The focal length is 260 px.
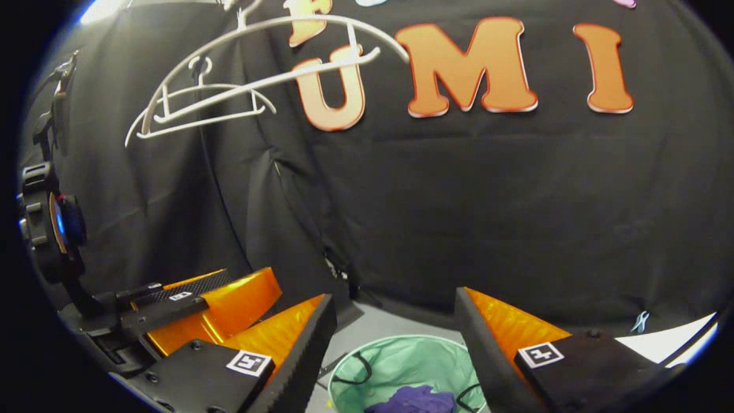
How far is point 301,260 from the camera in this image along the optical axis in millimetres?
1186

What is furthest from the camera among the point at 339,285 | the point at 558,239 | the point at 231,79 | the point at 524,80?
the point at 339,285

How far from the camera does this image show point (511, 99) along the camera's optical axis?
0.537 metres

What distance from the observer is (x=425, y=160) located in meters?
0.752

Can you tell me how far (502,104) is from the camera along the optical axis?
0.558 m

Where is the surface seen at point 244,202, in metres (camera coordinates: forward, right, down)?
(0.997, -0.528, -0.011)

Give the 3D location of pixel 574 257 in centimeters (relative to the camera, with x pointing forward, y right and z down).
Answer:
(61.9, 68.4, 21.0)

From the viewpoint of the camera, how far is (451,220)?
804 millimetres

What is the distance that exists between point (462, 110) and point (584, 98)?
1.220ft

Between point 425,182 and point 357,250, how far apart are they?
50.1cm

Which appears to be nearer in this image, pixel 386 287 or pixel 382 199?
pixel 382 199

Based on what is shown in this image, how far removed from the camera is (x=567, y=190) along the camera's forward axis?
566mm

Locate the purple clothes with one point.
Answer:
(412, 407)

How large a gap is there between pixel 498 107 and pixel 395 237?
2.076 ft

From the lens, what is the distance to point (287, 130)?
100.1cm

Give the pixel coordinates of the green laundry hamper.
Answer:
(394, 365)

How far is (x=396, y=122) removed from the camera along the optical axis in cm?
73.6

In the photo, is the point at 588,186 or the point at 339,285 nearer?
the point at 588,186

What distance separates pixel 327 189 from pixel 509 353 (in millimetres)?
992
